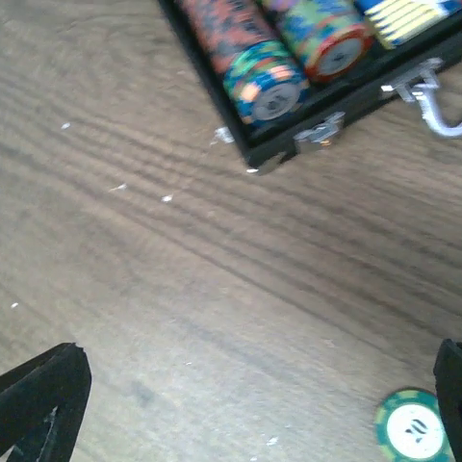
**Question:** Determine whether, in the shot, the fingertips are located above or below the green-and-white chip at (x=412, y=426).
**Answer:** The fingertips appear above the green-and-white chip at (x=412, y=426) in the shot.

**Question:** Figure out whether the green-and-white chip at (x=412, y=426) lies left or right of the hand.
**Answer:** The green-and-white chip at (x=412, y=426) is positioned to the gripper's right.

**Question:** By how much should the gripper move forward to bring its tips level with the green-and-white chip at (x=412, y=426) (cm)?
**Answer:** The green-and-white chip at (x=412, y=426) lies ahead of the gripper tips, along the gripper axis, by 6.1 cm.

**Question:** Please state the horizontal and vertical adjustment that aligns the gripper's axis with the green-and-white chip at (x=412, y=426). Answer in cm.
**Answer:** To line the gripper up with the green-and-white chip at (x=412, y=426) in its own frame, it should move 7.9 cm to the right and 10.2 cm down.

